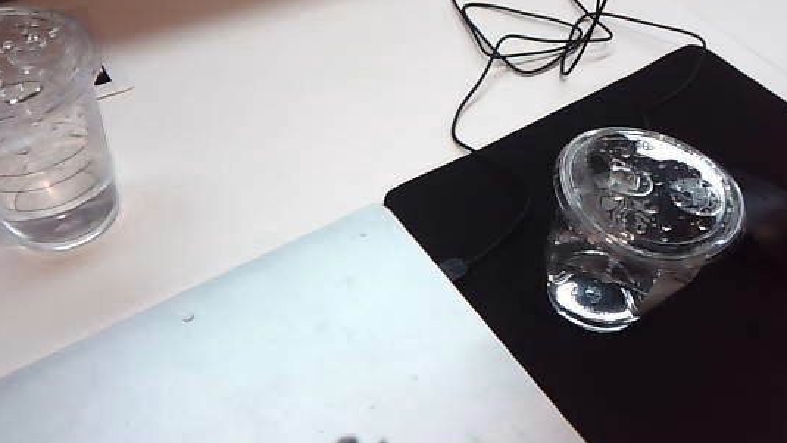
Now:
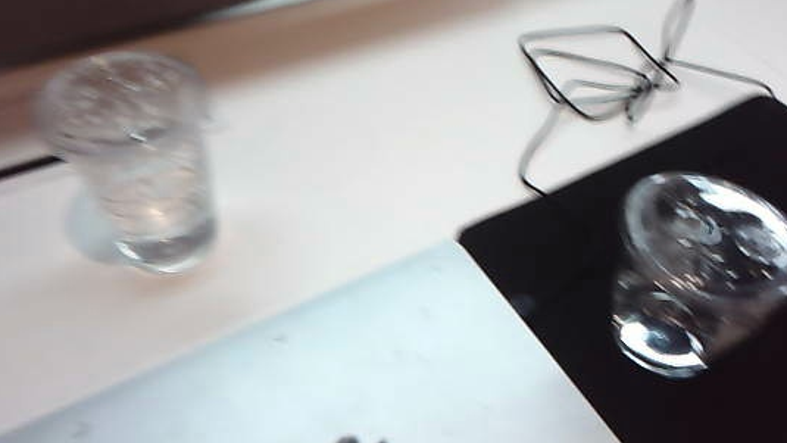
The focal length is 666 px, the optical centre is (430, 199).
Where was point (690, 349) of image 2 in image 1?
[623, 305]
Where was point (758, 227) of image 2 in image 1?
[693, 179]
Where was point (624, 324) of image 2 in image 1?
[557, 283]
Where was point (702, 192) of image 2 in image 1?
[637, 145]
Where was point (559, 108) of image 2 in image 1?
[491, 62]
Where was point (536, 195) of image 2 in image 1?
[466, 152]
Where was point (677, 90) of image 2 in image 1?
[610, 42]
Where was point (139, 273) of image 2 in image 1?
[27, 253]
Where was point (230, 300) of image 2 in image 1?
[135, 278]
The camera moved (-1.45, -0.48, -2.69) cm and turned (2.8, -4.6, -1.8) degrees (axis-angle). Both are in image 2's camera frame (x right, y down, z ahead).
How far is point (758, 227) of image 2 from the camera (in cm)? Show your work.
In image 1: (693, 179)
Lens distortion: small
Without the rotation = (693, 179) rotated by (-2.8, 4.6, 1.8) degrees = (757, 221)
Shift in y = 221 − 227 = -6 px, too small to triangulate
Depth ≈ 37.2 cm
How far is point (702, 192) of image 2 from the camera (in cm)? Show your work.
In image 1: (637, 145)
Lens distortion: small
Without the rotation = (637, 145) rotated by (-2.8, 4.6, 1.8) degrees = (698, 184)
Shift in y = 184 − 192 = -8 px, too small to triangulate
Depth ≈ 38.6 cm
